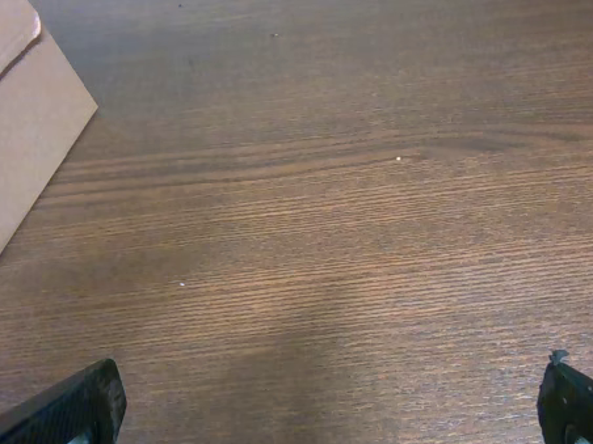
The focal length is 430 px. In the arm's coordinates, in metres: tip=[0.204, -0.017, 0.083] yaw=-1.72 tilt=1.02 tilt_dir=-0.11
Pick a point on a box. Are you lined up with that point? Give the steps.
Box: at (4, 102)
Going straight down, the gripper lands at: (344, 441)
Offset right in the picture ≈ -0.179 m
Offset up in the picture ≈ 0.154 m
Picture right, in the arm's axes = (cos(yaw), sin(yaw)) = (cos(-1.72), sin(-1.72)) = (-0.149, -0.989)
Picture up, in the arm's axes = (-sin(yaw), cos(yaw)) = (0.989, -0.149)
Move = offset right * picture right + offset up * picture up = -0.179 * (-0.149, -0.989) + 0.154 * (0.989, -0.149) = (0.179, 0.154) m
Target = tip + move = (0.204, -0.017) + (0.179, 0.154) = (0.383, 0.137) m
Distance to move = sqrt(0.179^2 + 0.154^2) = 0.236 m
Lined up (within 0.02 m)? 0.236 >= 0.02, so no
